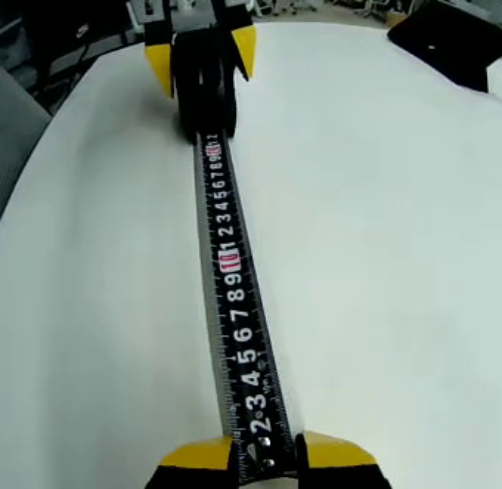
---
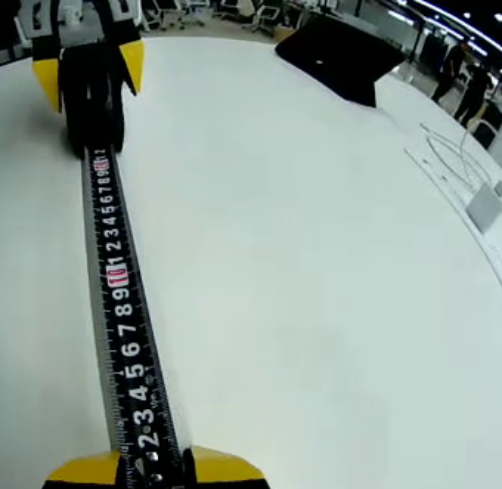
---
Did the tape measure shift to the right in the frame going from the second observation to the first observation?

Yes.

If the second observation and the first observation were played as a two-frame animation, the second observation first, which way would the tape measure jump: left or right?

Right.

